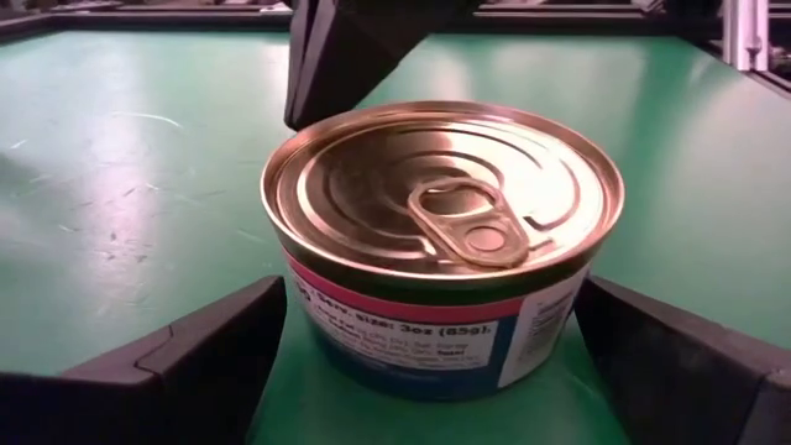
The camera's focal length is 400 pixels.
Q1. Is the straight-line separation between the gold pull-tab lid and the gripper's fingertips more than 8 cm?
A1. nope

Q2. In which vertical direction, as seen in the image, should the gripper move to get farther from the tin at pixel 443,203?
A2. down

